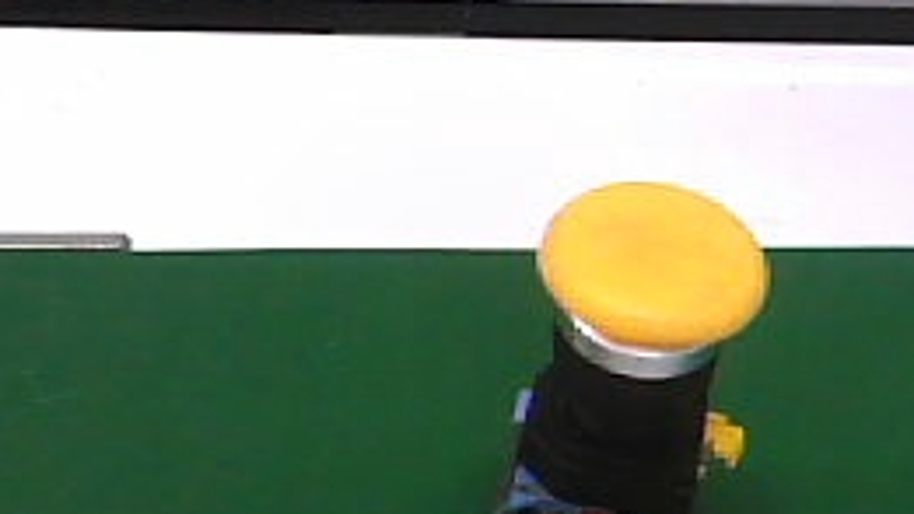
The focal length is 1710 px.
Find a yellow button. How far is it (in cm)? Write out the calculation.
Location: (646, 260)
Opposite edges: (541, 265), (765, 265)
Size in pixels = 765 - 541 = 224 px
True size ~ 3.7 cm
Depth = focal length * true size / size in pixels = 1710 * 3.7 / 224 = 28.2 cm
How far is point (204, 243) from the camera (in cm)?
48.7
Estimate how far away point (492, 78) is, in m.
0.554
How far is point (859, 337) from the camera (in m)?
0.378
